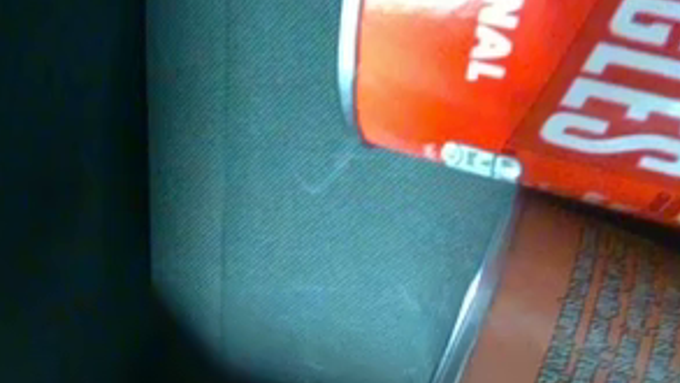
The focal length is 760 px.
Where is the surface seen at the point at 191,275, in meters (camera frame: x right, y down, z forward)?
(-0.035, 0.020, 0.176)

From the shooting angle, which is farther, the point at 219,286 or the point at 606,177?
the point at 219,286

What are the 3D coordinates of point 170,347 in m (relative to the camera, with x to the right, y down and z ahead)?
(-0.042, 0.038, 0.182)

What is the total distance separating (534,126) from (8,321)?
9.3 cm

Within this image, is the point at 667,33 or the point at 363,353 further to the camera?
the point at 363,353

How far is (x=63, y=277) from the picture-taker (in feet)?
0.467

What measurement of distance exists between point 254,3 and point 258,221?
46 mm

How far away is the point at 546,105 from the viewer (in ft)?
0.283

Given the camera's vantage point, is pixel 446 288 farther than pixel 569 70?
Yes

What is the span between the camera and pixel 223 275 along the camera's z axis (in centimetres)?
17.4

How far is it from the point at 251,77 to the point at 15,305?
0.066m

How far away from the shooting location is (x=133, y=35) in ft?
0.525

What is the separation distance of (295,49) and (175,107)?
0.031 metres

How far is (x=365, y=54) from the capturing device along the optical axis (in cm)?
9.0

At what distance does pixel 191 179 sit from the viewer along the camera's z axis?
0.171 meters

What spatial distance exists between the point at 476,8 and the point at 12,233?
0.087 metres

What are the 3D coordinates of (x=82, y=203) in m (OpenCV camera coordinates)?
(-0.050, 0.002, 0.147)

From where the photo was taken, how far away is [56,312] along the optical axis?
14.2 centimetres

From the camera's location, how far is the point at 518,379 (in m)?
0.097

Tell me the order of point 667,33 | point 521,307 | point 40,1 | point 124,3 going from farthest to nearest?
1. point 124,3
2. point 40,1
3. point 521,307
4. point 667,33

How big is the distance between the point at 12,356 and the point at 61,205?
29 millimetres

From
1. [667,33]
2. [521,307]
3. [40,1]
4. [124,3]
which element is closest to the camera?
[667,33]

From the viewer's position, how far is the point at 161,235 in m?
0.176
